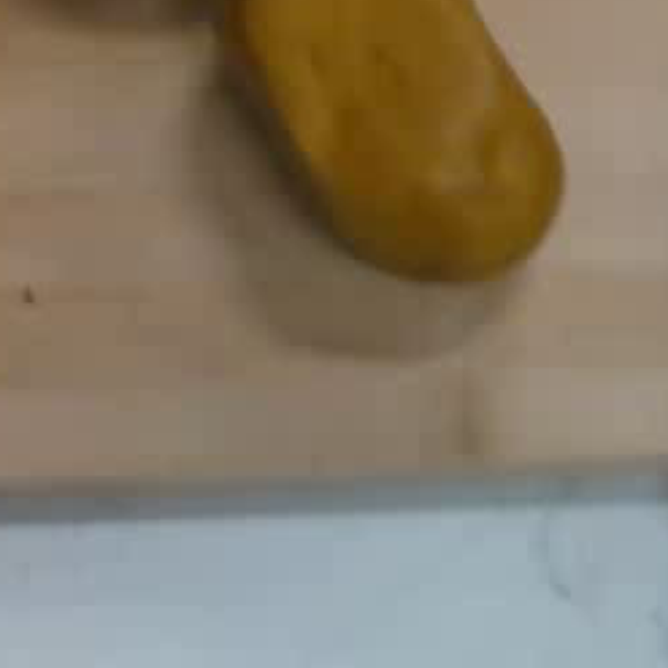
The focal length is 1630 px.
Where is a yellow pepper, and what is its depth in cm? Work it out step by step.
Pixel: (425, 150)
Opposite edges: (291, 150), (491, 32)
Span in pixels = √((491 − 291)² + (150 − 32)²) = 232 px
True span ≈ 5.0 cm
Depth = focal length × true span / span in pixels = 1630 × 5.0 / 232 = 35.1 cm
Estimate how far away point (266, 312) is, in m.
0.385
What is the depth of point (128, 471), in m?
0.380
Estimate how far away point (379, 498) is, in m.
0.394
